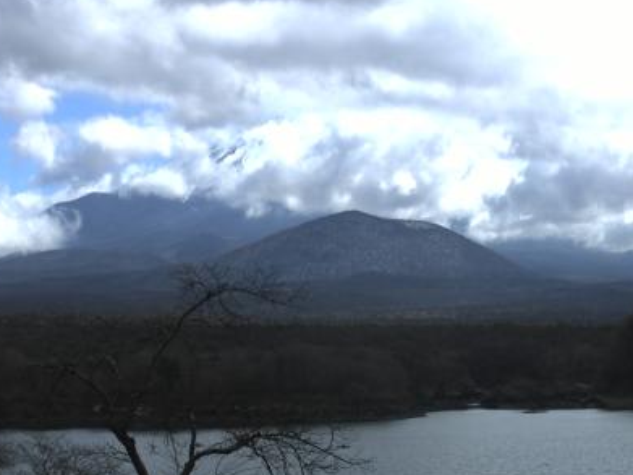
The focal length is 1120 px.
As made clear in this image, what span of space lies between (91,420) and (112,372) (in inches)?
122

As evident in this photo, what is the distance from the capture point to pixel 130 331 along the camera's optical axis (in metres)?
7.91

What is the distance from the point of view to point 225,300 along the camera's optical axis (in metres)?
7.33

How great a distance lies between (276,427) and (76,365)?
1408 millimetres

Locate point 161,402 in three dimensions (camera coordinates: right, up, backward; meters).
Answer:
(-1.48, -1.57, -10.73)

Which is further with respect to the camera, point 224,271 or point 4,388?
point 4,388

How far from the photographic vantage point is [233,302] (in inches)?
293

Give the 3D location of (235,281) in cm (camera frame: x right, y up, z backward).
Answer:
(-53, -29, -747)

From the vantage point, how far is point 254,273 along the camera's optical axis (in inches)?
295

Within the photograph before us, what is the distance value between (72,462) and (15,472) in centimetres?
790

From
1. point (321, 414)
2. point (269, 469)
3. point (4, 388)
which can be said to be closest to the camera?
point (269, 469)

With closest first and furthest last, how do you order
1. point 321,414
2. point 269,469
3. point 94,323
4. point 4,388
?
point 269,469
point 94,323
point 321,414
point 4,388

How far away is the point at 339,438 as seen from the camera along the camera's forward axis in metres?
9.35

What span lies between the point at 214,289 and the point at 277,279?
33.7 inches

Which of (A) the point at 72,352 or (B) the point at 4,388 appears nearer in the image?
(A) the point at 72,352

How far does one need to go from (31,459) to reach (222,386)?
4377 cm

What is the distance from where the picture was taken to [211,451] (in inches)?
287

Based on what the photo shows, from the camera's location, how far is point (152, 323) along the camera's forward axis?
8043 millimetres

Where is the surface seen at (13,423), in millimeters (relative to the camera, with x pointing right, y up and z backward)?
(-12817, -7914, -48197)

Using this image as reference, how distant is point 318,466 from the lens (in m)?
7.13

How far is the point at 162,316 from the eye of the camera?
28.7 feet

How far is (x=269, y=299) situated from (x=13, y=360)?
6462 cm
